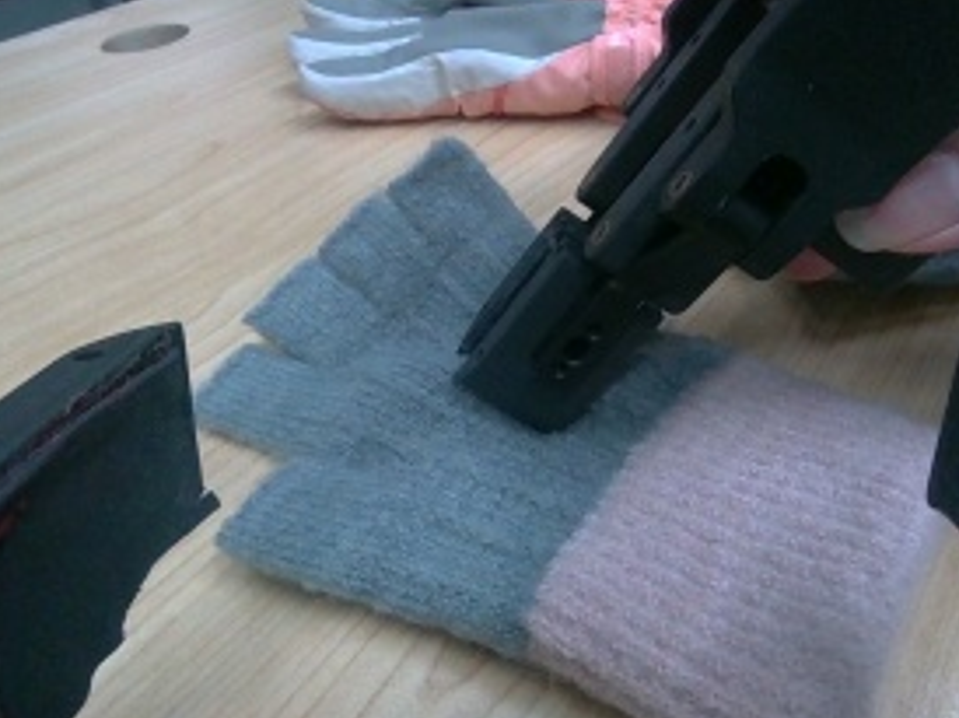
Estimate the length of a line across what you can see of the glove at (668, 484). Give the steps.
Actual size ≈ 15.0 cm
Endpoints: (252, 314), (916, 586)
Size in the image = √((916 - 252)² + (586 - 314)²) = 718 px
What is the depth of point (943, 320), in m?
0.191
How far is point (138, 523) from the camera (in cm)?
8.1
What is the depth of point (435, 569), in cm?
13.5
